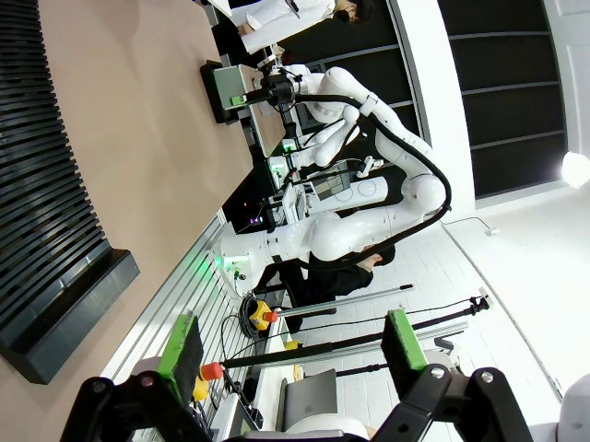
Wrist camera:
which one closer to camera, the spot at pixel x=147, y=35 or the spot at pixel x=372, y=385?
the spot at pixel x=147, y=35
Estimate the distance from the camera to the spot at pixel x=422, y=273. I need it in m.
4.06 m
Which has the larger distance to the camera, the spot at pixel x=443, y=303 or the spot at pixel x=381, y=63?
the spot at pixel x=381, y=63
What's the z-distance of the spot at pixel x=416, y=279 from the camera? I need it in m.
4.00 m
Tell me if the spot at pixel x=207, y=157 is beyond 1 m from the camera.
no
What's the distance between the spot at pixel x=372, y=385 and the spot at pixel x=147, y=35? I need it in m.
2.97 m
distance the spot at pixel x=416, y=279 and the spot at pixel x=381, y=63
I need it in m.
3.13 m
